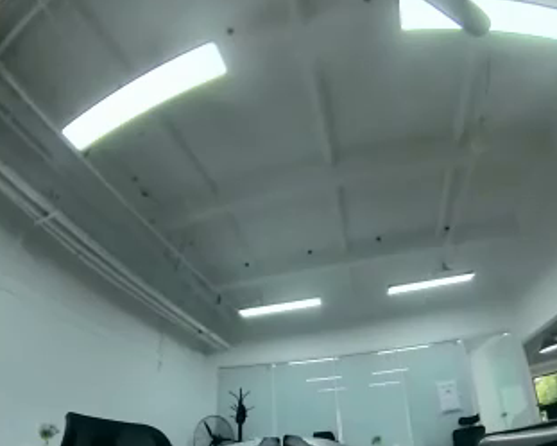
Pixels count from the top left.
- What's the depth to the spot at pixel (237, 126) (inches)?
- 107.7 in, roughly.
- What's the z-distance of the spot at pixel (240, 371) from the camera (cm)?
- I'd say 413.6 cm.
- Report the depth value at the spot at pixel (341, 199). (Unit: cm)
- Close to 345.5 cm.
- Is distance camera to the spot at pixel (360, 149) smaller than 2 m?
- no
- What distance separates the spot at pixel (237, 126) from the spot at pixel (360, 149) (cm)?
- It's about 130.7 cm.
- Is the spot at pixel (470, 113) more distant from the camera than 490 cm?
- no
